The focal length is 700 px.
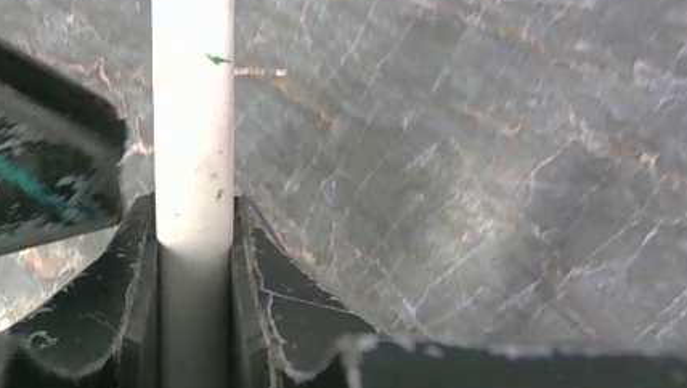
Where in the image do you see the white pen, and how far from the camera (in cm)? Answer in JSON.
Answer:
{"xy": [193, 98], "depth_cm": 10.5}

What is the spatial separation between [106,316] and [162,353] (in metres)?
0.032

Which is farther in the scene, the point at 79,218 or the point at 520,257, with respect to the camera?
the point at 520,257

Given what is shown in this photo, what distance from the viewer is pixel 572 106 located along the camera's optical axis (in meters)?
0.203

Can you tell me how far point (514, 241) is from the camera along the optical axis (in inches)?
7.87

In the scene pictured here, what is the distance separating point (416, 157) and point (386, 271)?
3.5cm

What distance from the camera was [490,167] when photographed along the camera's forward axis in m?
0.207

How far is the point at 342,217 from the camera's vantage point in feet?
0.720

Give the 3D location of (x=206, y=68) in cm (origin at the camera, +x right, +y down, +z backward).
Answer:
(-2.1, -1.9, -10.5)

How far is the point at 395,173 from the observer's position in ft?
0.711

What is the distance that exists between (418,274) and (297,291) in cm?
11.5

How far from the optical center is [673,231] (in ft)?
0.615

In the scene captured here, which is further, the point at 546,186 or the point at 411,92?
the point at 411,92

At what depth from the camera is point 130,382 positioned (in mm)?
66

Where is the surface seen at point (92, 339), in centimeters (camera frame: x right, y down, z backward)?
(-2.7, 1.6, -7.3)

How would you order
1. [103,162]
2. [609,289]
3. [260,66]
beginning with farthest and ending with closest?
[260,66]
[609,289]
[103,162]

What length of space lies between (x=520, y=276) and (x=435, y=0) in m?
0.089

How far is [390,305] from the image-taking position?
0.681 ft
